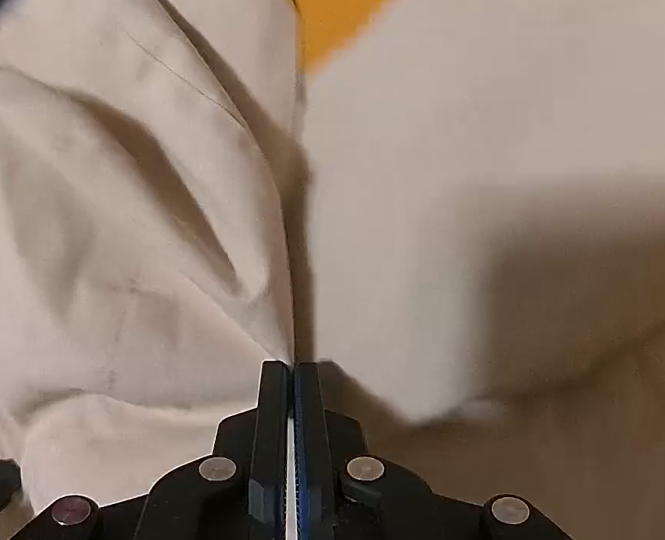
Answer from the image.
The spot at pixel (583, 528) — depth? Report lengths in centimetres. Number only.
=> 10.5
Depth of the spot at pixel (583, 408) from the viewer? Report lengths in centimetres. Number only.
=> 11.2
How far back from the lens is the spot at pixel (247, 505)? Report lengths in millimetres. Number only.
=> 75
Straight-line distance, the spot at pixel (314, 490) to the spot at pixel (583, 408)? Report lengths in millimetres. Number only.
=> 80
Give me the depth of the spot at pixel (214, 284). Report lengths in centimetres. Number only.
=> 13.6
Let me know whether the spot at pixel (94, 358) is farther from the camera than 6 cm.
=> yes
